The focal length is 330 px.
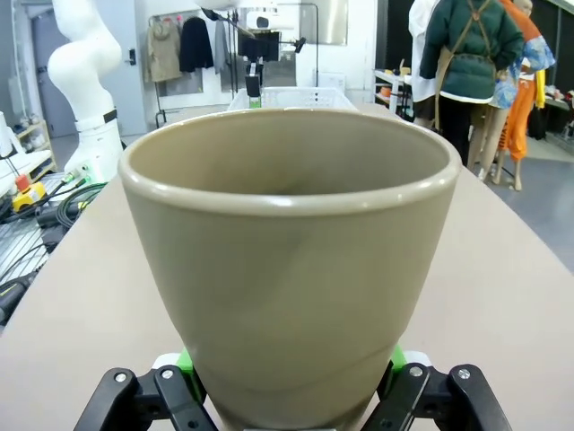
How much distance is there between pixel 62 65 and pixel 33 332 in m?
0.607

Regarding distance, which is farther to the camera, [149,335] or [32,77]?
[32,77]

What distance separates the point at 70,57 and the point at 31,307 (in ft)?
1.935

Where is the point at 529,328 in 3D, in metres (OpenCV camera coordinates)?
(0.207, 0.090, 0.218)

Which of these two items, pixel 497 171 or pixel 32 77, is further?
pixel 32 77

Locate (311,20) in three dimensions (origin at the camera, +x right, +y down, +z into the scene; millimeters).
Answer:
(239, -2326, 3199)

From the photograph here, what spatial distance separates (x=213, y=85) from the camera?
140.20 inches

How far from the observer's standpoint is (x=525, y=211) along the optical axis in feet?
6.729

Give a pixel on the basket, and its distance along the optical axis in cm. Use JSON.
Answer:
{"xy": [285, 98], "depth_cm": 65.4}

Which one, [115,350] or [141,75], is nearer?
[115,350]

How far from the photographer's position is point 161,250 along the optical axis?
0.212 ft

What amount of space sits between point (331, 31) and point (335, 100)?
10.998ft

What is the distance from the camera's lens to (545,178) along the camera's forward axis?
2603 mm

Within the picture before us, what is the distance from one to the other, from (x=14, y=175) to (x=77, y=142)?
3463 mm

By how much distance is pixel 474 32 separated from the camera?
4.366 feet

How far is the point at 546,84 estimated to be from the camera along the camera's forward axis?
377.5cm

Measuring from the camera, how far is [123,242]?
32.8 centimetres

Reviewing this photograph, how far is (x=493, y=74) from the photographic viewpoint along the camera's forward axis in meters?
1.452

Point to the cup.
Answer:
[287, 252]
